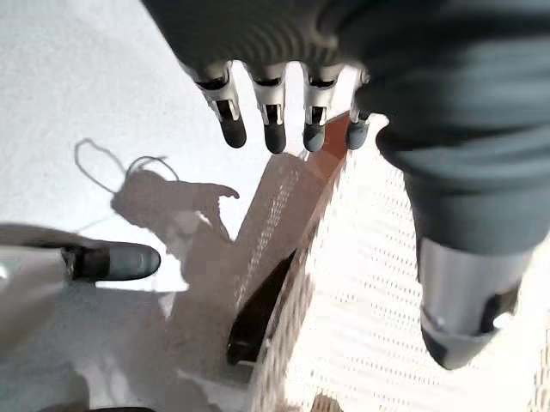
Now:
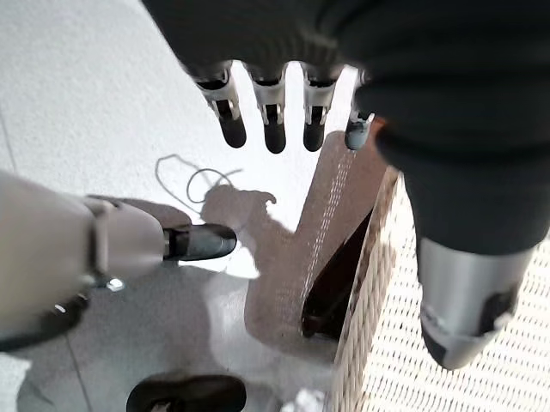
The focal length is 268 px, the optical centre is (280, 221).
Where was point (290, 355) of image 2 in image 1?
[212, 382]
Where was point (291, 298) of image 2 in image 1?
[220, 319]
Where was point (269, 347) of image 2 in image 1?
[189, 374]
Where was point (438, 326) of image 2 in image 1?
on the gripper
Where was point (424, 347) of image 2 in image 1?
[333, 395]
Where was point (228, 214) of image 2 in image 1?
[155, 228]
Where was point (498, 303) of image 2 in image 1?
on the gripper
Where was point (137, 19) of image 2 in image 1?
out of view
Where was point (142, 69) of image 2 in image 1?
[66, 55]
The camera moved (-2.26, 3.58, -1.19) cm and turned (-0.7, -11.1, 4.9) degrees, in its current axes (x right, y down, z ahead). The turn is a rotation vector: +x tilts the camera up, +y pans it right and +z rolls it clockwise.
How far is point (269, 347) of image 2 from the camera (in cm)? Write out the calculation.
In image 1: (189, 374)
Lens distortion: small
With the camera's turn undone = (189, 374) rotated by (0.7, 11.1, -4.9) degrees = (257, 368)
Shift in y = 368 − 347 = 21 px
Pixels from centre = 368 − 221 = 147 px
Depth = (focal length × move down − pixels from centre × move ahead) ÷ shift = (268 × 3.58 − 147 × (-1.19)) ÷ 21 = (959.44 − (-174.93)) ÷ 21 = 1134.37 ÷ 21 = 54.0 cm
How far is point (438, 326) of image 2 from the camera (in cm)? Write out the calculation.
In image 1: it moves with the camera, so can't triangulate
Depth ≈ 8.5 cm
